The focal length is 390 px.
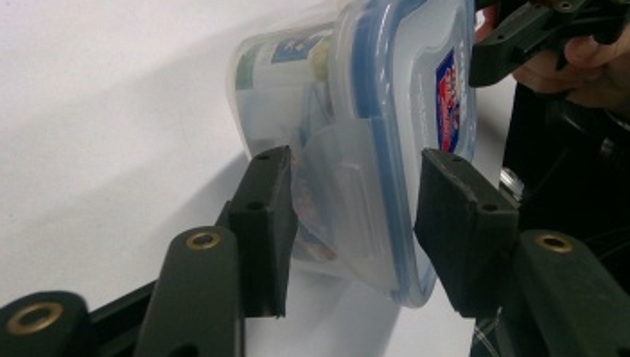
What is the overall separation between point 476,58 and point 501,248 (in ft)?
0.39

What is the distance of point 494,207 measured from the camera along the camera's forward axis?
0.07 metres

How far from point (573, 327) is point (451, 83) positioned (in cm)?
11.6

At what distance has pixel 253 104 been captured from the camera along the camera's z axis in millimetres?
119

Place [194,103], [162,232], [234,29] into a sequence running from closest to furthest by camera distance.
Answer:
[162,232]
[194,103]
[234,29]

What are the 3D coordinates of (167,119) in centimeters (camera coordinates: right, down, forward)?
(-5.5, -2.2, 14.9)

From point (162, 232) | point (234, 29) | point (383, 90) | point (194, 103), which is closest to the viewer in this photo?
point (383, 90)

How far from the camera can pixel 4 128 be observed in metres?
0.12

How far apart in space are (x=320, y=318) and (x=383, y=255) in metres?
0.05

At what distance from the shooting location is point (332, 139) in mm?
102

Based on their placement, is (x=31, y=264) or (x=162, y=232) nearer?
(x=31, y=264)

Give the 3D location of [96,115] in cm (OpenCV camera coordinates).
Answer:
(-7.4, -2.1, 13.4)

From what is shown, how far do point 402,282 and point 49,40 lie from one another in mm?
144

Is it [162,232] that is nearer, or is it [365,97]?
[365,97]

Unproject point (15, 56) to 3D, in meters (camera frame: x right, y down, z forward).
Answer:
(-0.097, -0.040, 0.131)

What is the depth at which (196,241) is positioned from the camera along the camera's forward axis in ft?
0.24

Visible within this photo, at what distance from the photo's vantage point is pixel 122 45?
0.511 feet

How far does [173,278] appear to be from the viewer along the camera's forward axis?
0.06 metres

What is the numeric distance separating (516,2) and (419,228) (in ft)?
0.61

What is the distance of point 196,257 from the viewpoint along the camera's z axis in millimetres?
68

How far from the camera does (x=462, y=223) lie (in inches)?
3.00
